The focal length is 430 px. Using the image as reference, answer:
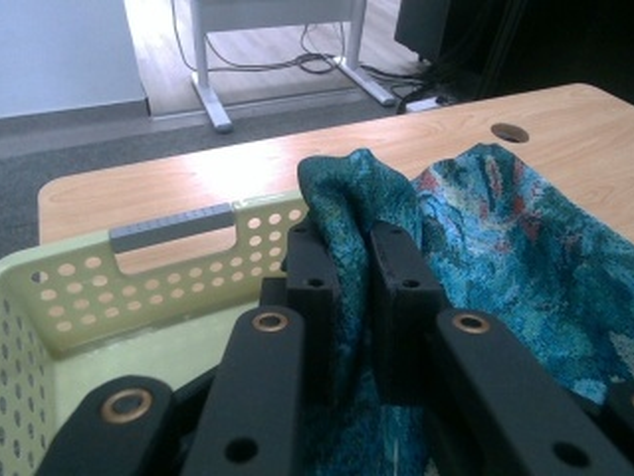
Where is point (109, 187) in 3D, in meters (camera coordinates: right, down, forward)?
(-0.204, -0.050, 0.415)

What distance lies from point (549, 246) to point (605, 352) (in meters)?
0.042

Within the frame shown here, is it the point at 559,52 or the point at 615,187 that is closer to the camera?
the point at 615,187

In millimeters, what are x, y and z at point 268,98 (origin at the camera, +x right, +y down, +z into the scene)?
(-219, -625, 1909)

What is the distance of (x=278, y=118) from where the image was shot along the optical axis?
5.889ft

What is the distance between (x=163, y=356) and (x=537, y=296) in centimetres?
23.8

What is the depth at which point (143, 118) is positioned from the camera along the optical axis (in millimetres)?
1689

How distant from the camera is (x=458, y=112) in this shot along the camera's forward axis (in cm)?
59.4

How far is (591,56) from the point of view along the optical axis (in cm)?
142.3

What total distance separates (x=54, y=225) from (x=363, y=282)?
1.212 feet

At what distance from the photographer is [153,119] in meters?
1.689

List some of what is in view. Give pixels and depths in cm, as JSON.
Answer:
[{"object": "grey handle", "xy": [173, 227], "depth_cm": 26.8}]

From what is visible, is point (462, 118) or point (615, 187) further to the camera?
point (462, 118)

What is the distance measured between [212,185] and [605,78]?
1.487 metres

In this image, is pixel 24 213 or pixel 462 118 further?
pixel 24 213

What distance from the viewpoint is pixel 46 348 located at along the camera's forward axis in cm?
27.0

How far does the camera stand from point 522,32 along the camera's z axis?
1.504m

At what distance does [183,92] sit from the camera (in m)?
1.869
